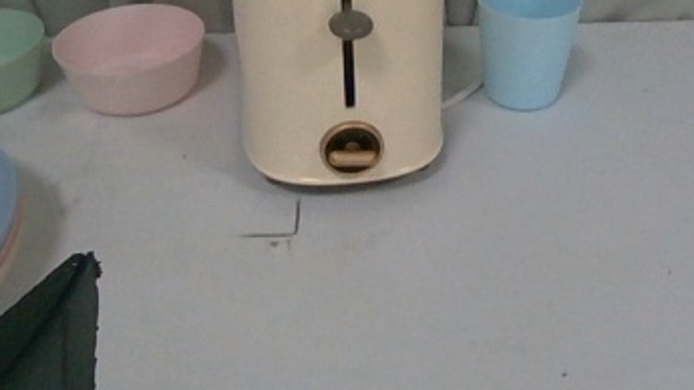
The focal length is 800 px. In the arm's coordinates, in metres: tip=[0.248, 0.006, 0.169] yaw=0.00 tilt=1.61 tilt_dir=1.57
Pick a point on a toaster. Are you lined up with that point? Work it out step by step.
Toaster: at (340, 53)
Where the gripper would land if lowered vertically: below the image
Error right in the image ≈ -0.009 m
Error up in the image ≈ 0.340 m
Image right, in the arm's axes = (cos(yaw), sin(yaw)) = (cos(0.00), sin(0.00)) = (1.000, 0.000)
Image up, in the arm's axes = (-sin(yaw), cos(yaw)) = (0.000, 1.000)
Move = error right × image right + error up × image up = -0.009 × (1.000, 0.000) + 0.340 × (0.000, 1.000) = (-0.009, 0.340) m
Target = tip + move = (0.248, 0.006) + (-0.009, 0.340) = (0.239, 0.346) m
Length of the move = √((-0.009)² + 0.340²) = 0.340 m
Lined up (within 0.02 m)? 0.340 ≥ 0.02, so no
